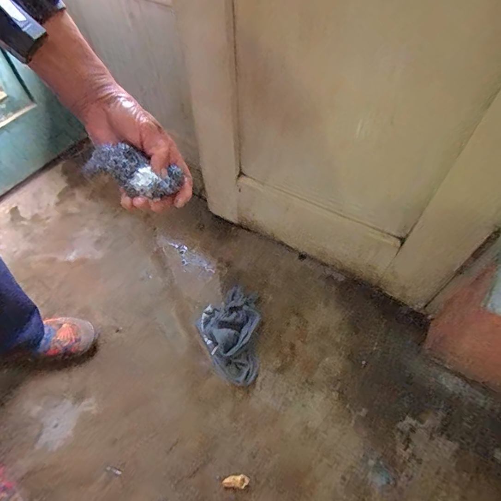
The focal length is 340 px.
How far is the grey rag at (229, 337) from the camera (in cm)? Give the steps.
Edge pixels: (235, 286), (235, 385)
Physical span ≈ 20.7 cm
Apparent span = 385 - 286 = 99 px
Distance = focal length · physical span / apparent span = 340 · 20.7 / 99 = 71.1 cm
